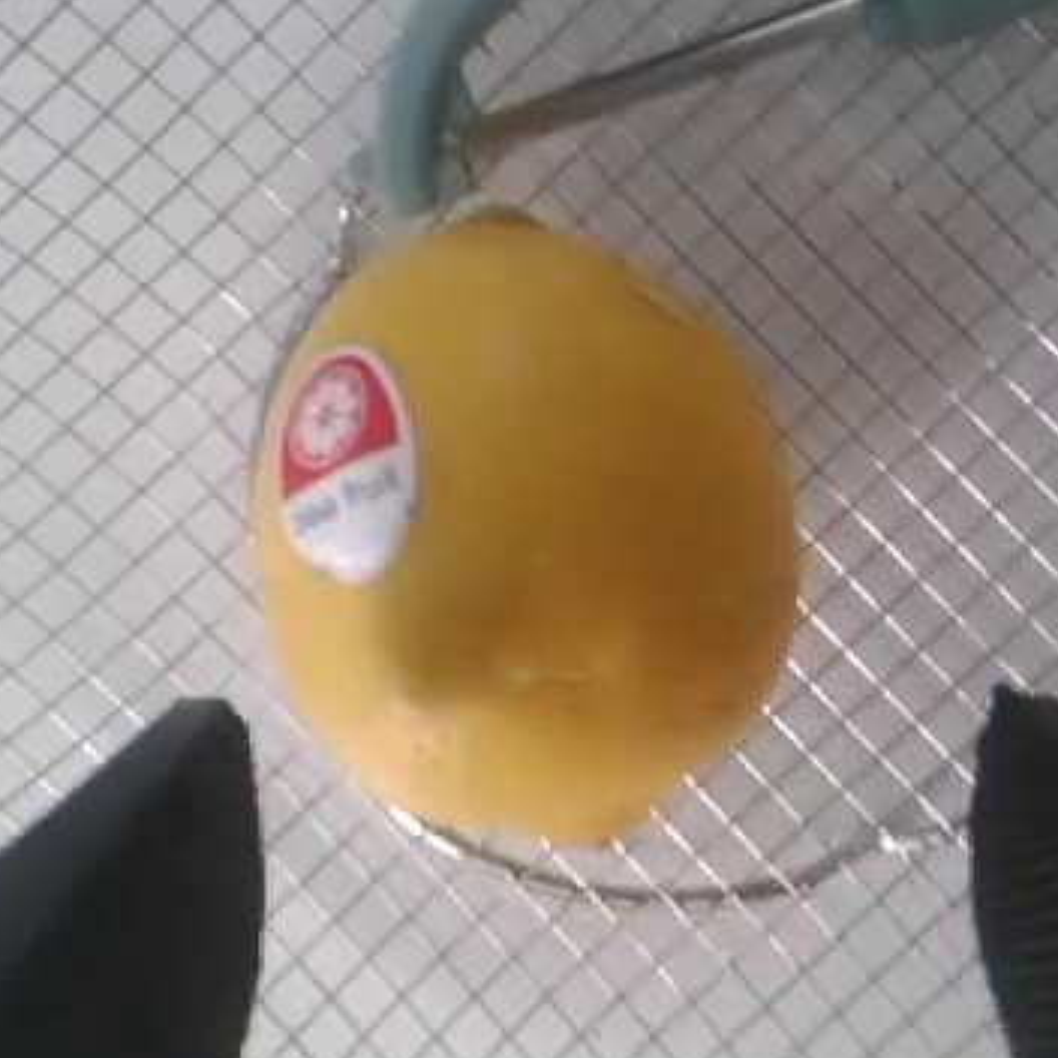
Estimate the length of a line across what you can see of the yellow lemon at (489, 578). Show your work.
Real size: about 5.8 cm
Edges: (348, 770), (688, 310)
Size in pixels = sqrt((688 - 348)^2 + (770 - 310)^2) = 572 px
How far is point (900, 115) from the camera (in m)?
0.187
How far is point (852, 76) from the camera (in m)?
0.187
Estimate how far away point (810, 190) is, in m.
0.188
